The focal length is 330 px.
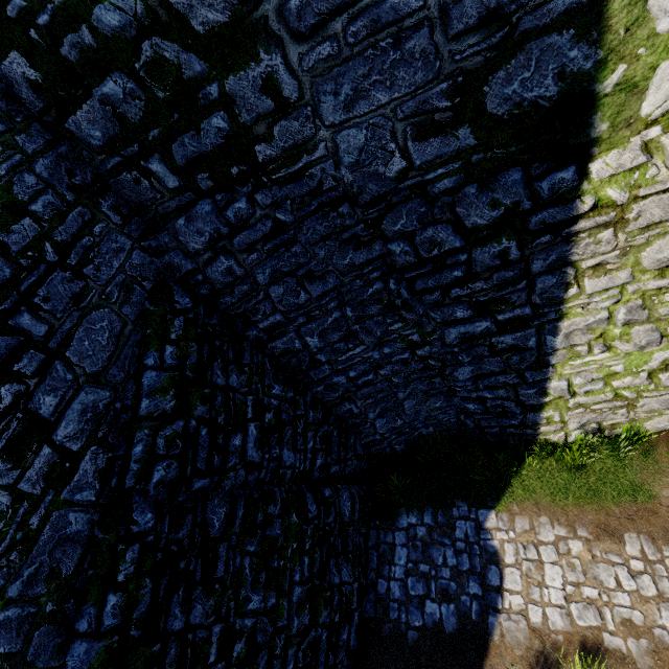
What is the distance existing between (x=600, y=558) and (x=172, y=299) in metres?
8.37

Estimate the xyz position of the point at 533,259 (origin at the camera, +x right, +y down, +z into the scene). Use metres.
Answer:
(2.69, -1.01, 4.52)

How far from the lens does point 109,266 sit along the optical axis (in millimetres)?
4762

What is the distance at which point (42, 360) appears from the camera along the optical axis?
12.8ft

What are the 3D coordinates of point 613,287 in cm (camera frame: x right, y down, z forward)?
(392, -66, 471)

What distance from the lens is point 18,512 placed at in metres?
3.49

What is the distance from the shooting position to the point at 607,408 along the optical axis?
6129 millimetres

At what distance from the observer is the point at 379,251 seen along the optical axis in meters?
5.02

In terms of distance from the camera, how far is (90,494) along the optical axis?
4086 millimetres

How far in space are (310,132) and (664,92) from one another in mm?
3552

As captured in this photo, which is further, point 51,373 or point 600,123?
point 51,373

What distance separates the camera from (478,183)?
4.18 m

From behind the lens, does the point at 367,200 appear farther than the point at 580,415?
No

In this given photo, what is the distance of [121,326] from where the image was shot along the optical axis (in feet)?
15.6

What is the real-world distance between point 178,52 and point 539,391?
23.7ft

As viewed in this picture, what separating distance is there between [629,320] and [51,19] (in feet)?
26.3

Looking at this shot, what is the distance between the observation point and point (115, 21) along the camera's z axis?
339cm

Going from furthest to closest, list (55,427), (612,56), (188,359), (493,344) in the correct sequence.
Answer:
(493,344) > (188,359) > (55,427) > (612,56)

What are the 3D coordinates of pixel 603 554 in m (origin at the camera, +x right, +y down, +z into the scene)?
(4.62, 3.78, 5.74)

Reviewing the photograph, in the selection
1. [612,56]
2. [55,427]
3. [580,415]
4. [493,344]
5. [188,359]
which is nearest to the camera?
[612,56]

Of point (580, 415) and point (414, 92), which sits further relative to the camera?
point (580, 415)

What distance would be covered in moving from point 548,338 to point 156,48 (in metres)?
6.40

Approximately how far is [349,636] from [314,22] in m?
9.33
